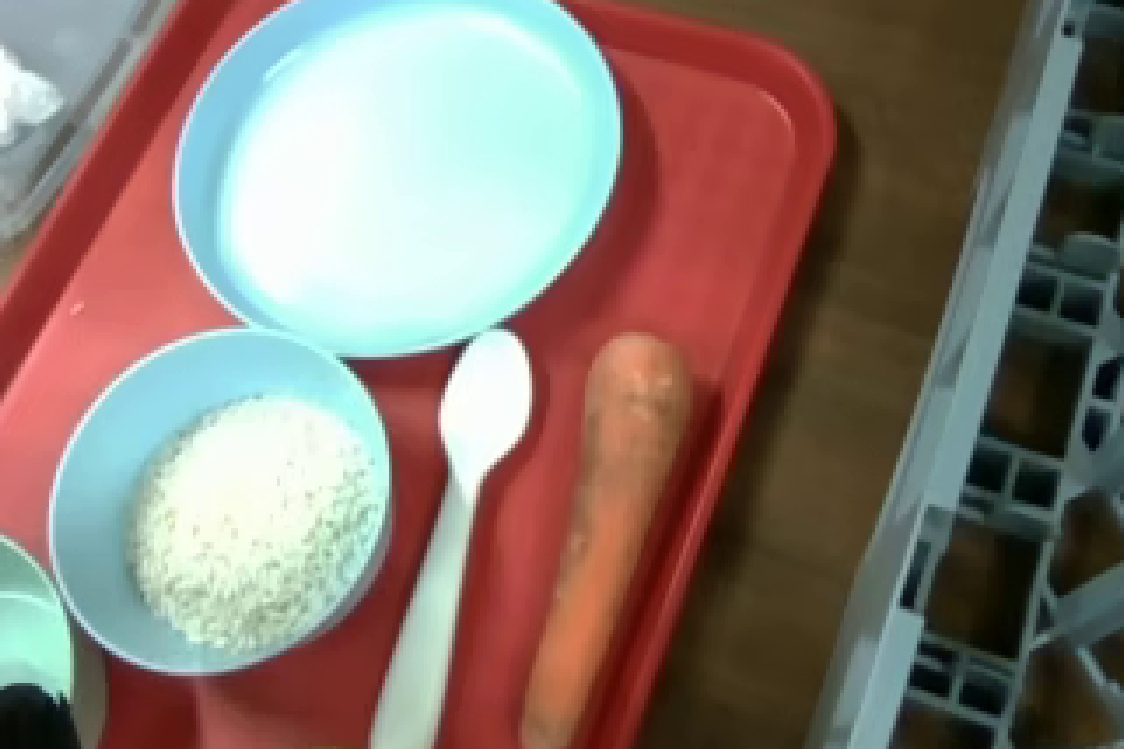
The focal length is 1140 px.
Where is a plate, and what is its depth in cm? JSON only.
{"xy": [400, 138], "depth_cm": 48.0}
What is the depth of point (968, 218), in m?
0.443
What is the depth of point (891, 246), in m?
0.442
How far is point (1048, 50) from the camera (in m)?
0.361
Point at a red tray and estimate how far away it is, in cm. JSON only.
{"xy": [681, 274], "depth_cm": 44.4}
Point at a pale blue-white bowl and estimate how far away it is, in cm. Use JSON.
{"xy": [232, 365], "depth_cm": 41.2}
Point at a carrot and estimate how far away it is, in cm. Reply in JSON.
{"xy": [635, 383], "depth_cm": 39.0}
